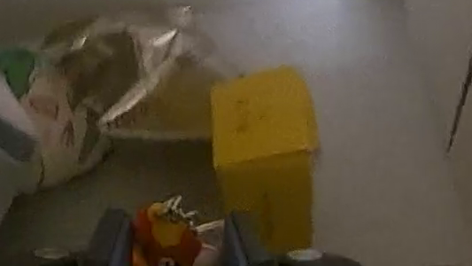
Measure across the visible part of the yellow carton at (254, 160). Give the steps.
Real span ≈ 3.0 cm
Opposite edges: (214, 162), (311, 158)
Apparent span = √((311 − 214)² + (162 − 158)²) = 97 px
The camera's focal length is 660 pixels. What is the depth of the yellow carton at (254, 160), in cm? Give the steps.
Depth = focal length × real span ÷ apparent span = 660 × 3.0 ÷ 97 = 20.4 cm
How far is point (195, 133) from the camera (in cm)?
24.4
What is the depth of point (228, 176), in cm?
20.4
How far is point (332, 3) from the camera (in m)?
0.327
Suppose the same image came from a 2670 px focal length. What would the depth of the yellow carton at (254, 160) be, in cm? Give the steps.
Depth = focal length × real span ÷ apparent span = 2670 × 3.0 ÷ 97 = 82.6 cm
